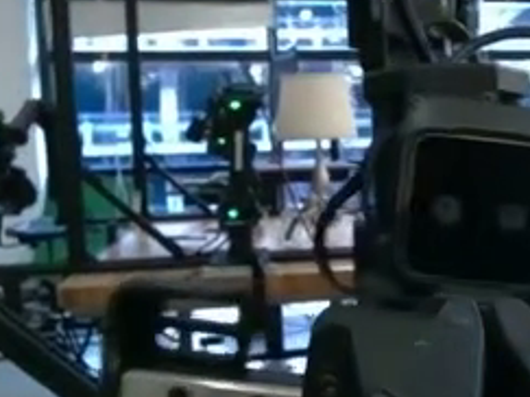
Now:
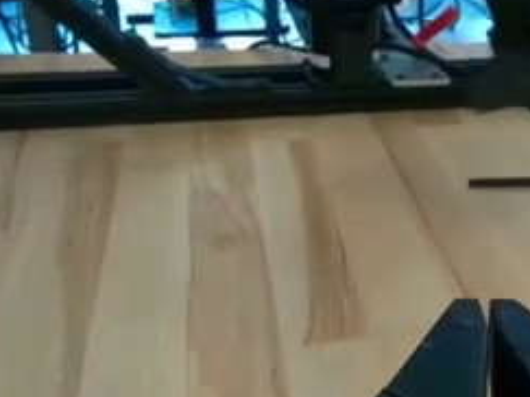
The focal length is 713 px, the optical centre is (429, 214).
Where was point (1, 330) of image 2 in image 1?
out of view
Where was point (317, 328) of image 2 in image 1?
out of view
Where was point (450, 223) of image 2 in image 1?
out of view
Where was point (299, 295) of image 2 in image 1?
out of view
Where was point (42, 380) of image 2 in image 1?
out of view
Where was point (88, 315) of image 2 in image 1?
out of view
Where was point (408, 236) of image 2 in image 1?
out of view
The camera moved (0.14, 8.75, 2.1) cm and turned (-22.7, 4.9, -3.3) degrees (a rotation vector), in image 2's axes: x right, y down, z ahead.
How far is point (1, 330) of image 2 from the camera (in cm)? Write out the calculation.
Same point in image 1: out of view, so can't triangulate
Depth by eye ≈ 32.8 cm
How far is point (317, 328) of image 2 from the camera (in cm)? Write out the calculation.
Same point in image 1: out of view, so can't triangulate
Depth by eye ≈ 34.3 cm
